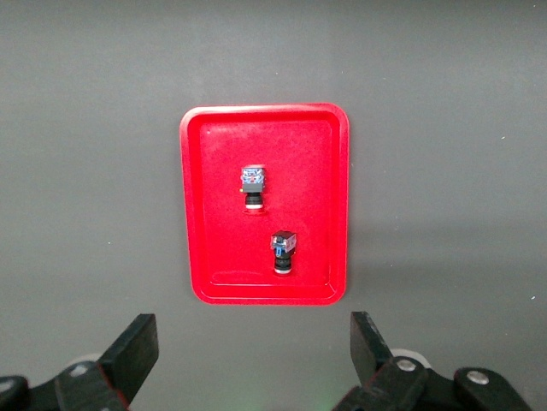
Prompt: does the red tray seen at <299, 140> fall within 20 centimetres of gripper tips
Response: Nope

